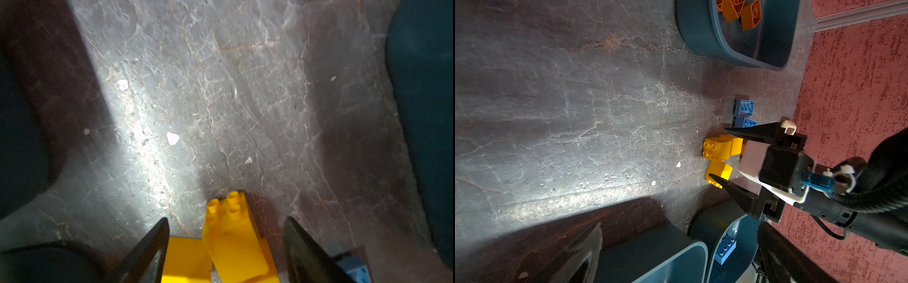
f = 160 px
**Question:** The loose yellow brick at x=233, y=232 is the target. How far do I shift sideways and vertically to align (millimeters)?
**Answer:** right by 7 mm; down by 8 mm

